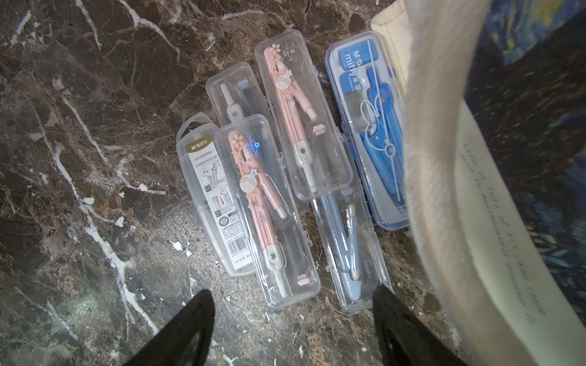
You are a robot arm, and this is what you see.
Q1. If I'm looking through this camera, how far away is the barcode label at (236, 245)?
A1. approximately 17.4 cm

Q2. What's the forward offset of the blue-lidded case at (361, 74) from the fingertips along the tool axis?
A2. approximately 13.4 cm

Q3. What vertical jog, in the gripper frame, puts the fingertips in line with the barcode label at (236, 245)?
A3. 3.5 cm down

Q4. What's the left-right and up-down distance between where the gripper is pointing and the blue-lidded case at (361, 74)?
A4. 5.8 cm right, 8.6 cm up

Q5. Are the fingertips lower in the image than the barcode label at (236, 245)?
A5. yes

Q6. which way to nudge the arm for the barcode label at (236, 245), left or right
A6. left

